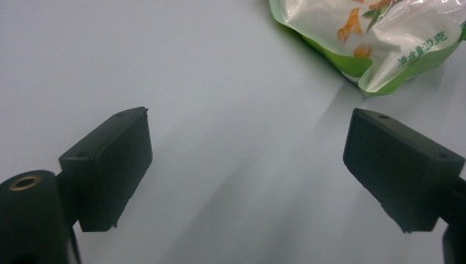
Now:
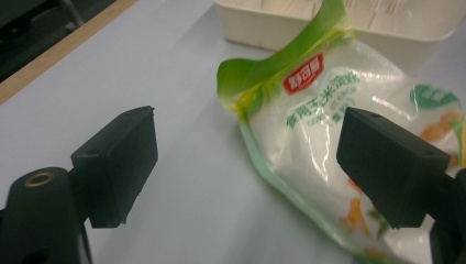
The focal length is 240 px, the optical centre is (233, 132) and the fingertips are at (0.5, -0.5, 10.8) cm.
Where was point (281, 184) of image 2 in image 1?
[294, 28]
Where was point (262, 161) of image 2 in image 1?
[278, 10]
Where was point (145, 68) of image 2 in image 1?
out of view
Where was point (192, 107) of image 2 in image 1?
out of view
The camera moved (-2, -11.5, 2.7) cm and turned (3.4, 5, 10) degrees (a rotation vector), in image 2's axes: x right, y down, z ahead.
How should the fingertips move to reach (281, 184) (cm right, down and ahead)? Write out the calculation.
In image 1: (294, 28)
Lens distortion: small
Corrected for the turn = (294, 28) rotated by (-3.4, -5, -10) degrees = (254, 39)
Parallax in y = 39 - 184 = -145 px
Pixels from centre = 39 - 132 = -93 px
Depth = (focal length * move down - pixels from centre * move ahead) / parallax = (240 * (-11.5) - (-93) * 2.7) / (-145) = (-2760 - (-251.1)) / (-145) = -2508.9 / (-145) = 17.3 cm
Right of the camera = (x - centre x) * depth / focal length = (281 - 233) * 17.3 / 240 = 3.5 cm
Down from the camera = (y - centre y) * depth / focal length = (184 - 132) * 17.3 / 240 = 3.7 cm
Offset = (right, down, depth) - fingertips = (3.5, 3.7, 17.3) - (0.5, -0.5, 10.8) = (3.0, 4.2, 6.5) cm
Would the fingertips close on that exact spot? no
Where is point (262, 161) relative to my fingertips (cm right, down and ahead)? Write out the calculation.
In image 1: (278, 10)
Lens distortion: small
Corrected for the turn = (278, 10) rotated by (-3.4, -5, -10) degrees = (236, 24)
Parallax in y = 24 - 161 = -137 px
Pixels from centre = 24 - 132 = -108 px
Depth = (focal length * move down - pixels from centre * move ahead) / parallax = (240 * (-11.5) - (-108) * 2.7) / (-137) = (-2760 - (-291.6)) / (-137) = -2468.4 / (-137) = 18.0 cm
Right of the camera = (x - centre x) * depth / focal length = (262 - 233) * 18.0 / 240 = 2.2 cm
Down from the camera = (y - centre y) * depth / focal length = (161 - 132) * 18.0 / 240 = 2.2 cm
Offset = (right, down, depth) - fingertips = (2.2, 2.2, 18.0) - (0.5, -0.5, 10.8) = (1.7, 2.7, 7.2) cm
Would the fingertips close on that exact spot? no
